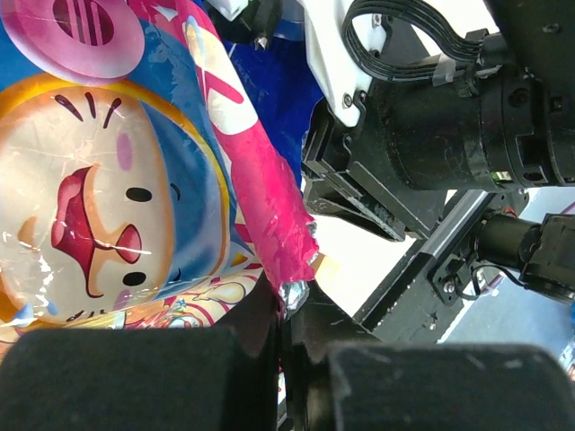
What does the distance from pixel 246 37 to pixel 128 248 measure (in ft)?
0.287

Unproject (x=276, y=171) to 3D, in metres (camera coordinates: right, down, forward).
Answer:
(-0.003, -0.011, 0.098)

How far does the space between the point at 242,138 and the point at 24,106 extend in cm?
8.3

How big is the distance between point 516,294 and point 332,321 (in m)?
0.622

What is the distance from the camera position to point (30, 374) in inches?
1.23

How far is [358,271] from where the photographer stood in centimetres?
39.7

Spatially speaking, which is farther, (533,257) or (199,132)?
(533,257)

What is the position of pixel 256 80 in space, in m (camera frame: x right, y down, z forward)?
(-0.011, -0.048, 0.138)

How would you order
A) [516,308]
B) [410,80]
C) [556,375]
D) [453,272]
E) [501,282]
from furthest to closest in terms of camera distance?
[516,308], [501,282], [453,272], [410,80], [556,375]

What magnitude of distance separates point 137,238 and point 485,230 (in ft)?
1.445

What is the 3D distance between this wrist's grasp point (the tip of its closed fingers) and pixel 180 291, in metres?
0.045

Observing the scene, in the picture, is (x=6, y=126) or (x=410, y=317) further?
(x=410, y=317)

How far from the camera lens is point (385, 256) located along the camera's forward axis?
0.416 meters

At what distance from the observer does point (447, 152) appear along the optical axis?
0.143 m

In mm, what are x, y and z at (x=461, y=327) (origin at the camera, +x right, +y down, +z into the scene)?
(239, 154, 529)

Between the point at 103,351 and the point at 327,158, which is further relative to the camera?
the point at 327,158

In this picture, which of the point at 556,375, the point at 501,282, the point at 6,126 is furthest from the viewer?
the point at 501,282

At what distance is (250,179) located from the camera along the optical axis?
0.095 m

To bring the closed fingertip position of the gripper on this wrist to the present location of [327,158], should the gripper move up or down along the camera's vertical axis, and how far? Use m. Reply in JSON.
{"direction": "up", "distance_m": 0.041}

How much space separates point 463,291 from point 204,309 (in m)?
0.430

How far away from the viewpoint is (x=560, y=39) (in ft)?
0.305

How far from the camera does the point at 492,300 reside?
0.562m

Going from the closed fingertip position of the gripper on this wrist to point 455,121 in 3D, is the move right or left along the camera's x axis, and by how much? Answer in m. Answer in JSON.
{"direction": "right", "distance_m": 0.059}

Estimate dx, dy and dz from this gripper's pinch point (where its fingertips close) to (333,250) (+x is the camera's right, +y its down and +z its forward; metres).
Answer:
(0.044, 0.014, 0.222)

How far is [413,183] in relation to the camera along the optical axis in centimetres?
16.8

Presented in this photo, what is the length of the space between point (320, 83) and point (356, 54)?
0.018 meters

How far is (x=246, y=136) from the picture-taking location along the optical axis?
0.094 meters
